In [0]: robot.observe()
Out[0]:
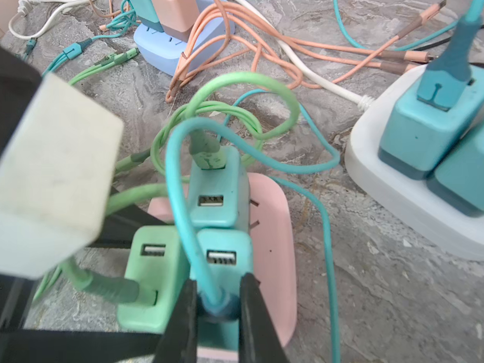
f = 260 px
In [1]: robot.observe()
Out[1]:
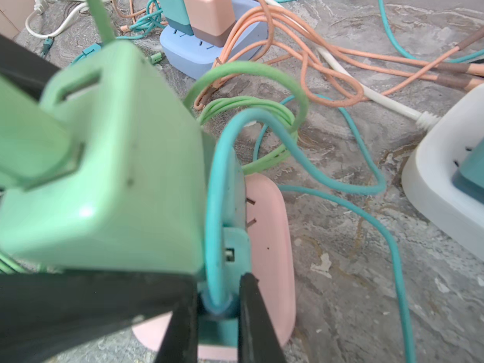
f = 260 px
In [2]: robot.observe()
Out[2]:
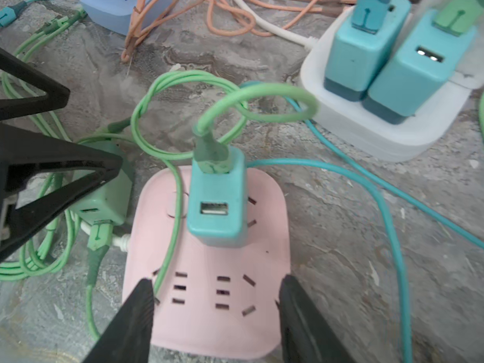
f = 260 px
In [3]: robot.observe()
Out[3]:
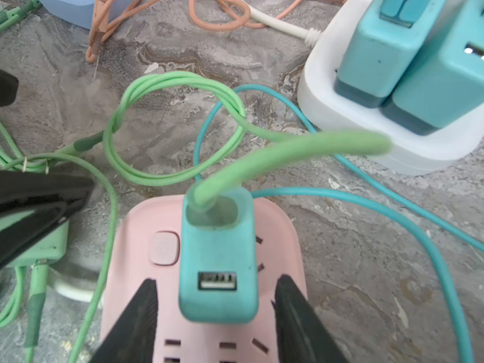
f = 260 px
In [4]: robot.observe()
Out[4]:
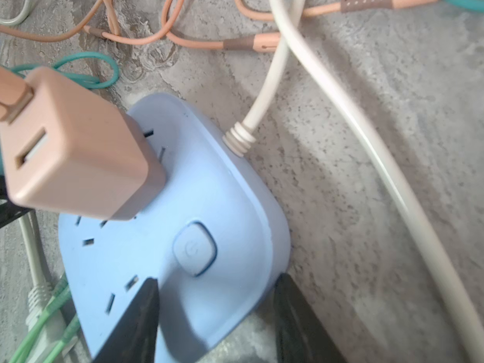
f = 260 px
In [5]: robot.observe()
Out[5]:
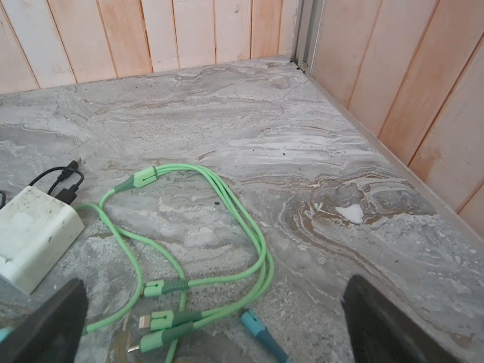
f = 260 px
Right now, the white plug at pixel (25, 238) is 6.3 inches from the gripper tips.
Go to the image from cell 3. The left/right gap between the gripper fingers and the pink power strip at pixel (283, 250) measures 1.4 inches right.
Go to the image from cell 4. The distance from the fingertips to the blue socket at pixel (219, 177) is 1.5 inches.
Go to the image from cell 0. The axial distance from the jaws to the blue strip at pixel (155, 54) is 8.8 inches.
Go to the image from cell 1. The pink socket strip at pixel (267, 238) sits 2.0 inches from the gripper's fingertips.
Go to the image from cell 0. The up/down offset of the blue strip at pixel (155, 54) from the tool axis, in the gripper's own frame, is 1.6 inches up.
